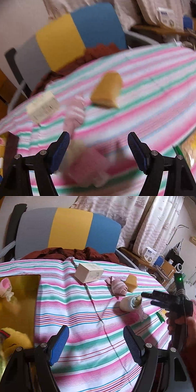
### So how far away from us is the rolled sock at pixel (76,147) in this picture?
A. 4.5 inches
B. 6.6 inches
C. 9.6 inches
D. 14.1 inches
B

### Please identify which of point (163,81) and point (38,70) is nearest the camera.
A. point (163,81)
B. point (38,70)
A

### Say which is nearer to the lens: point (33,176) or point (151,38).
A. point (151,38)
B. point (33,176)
B

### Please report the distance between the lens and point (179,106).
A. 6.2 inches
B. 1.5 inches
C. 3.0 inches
A

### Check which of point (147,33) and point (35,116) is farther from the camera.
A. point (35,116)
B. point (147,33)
B

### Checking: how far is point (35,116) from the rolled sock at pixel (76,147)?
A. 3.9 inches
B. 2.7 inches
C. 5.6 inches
C

